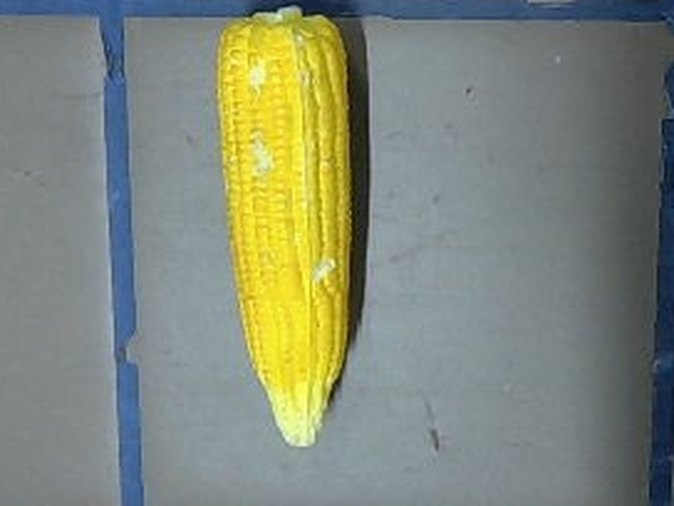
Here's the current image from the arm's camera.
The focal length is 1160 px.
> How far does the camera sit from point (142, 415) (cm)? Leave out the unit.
48.4
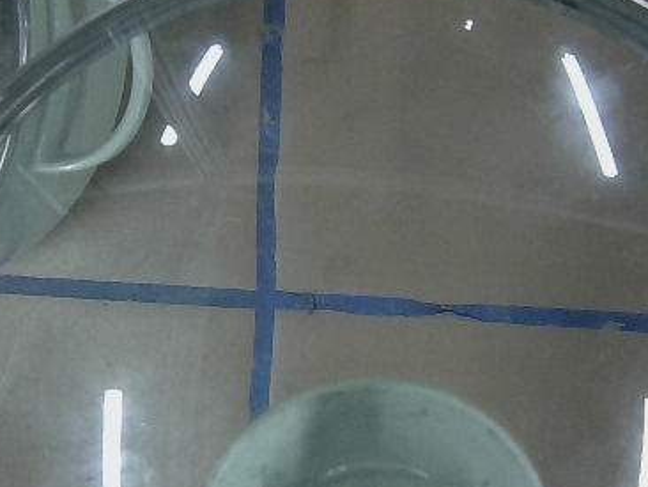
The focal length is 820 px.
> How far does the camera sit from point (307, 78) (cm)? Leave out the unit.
40.4
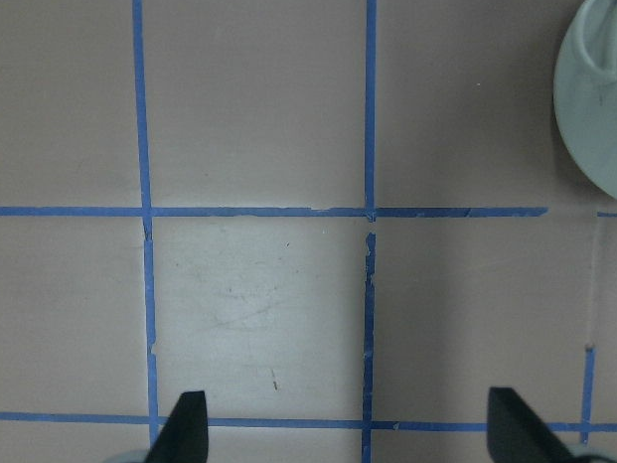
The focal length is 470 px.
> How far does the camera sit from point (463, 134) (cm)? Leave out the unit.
40.6
